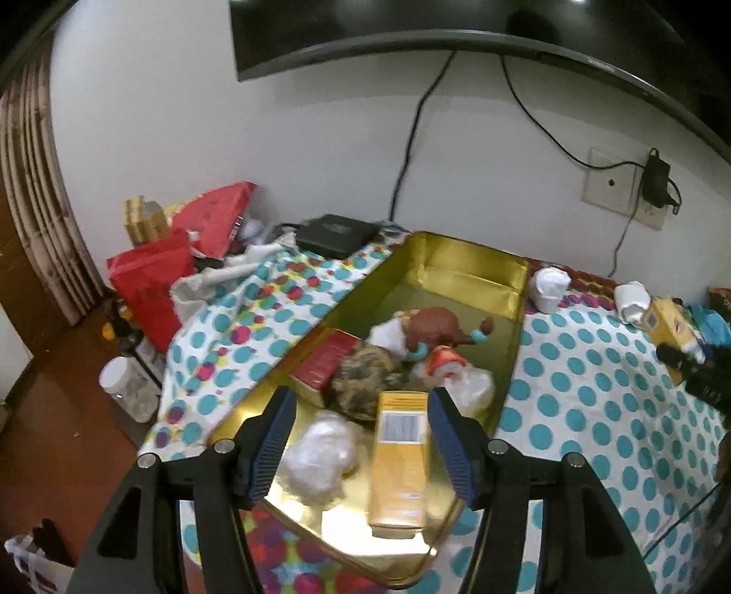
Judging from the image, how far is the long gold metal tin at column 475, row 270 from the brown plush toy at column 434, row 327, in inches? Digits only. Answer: 6.9
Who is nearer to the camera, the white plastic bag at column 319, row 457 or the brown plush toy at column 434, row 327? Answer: white plastic bag
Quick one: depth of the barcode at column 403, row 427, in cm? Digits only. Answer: 14.9
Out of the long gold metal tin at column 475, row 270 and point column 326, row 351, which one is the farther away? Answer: long gold metal tin at column 475, row 270
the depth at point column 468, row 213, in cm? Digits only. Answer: 39.1
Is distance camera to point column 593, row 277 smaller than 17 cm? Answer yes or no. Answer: no
